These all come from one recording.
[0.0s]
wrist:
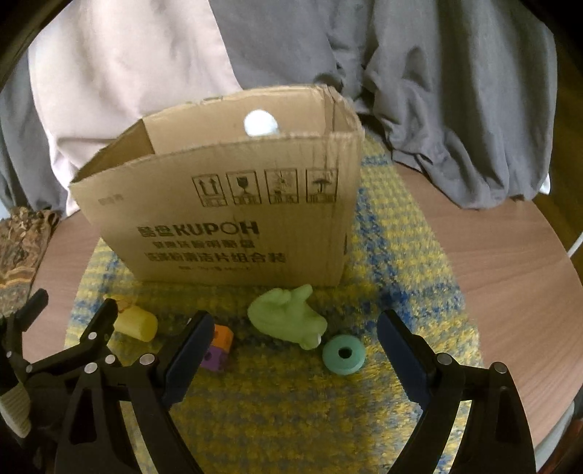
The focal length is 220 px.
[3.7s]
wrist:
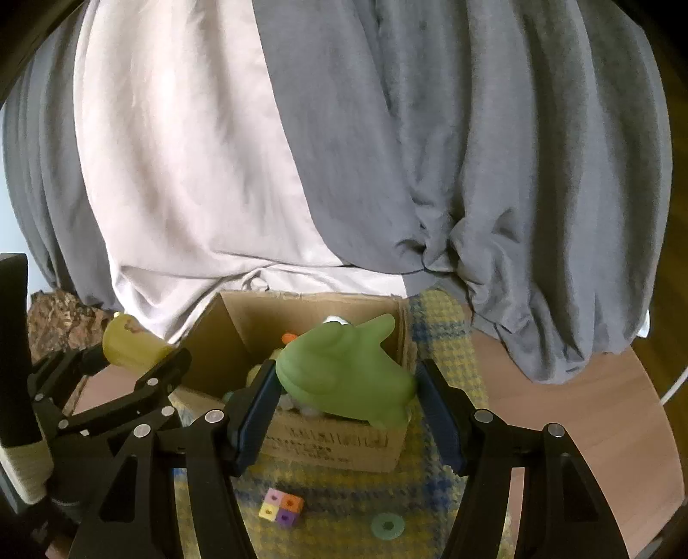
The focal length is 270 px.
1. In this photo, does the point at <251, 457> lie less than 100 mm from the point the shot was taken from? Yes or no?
Yes
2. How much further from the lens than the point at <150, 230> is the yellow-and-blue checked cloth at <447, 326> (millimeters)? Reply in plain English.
106 mm farther.
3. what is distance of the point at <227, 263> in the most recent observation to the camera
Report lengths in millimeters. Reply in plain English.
I'd estimate 464 mm.
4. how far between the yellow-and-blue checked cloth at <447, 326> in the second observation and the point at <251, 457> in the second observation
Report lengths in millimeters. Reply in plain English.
I'd say 422 mm.
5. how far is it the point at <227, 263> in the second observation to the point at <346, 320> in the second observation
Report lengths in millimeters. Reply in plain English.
About 291 mm.
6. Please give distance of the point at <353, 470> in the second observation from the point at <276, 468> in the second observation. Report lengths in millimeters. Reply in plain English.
Approximately 95 mm.
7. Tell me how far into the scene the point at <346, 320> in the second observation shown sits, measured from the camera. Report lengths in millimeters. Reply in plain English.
Depth: 303 mm.
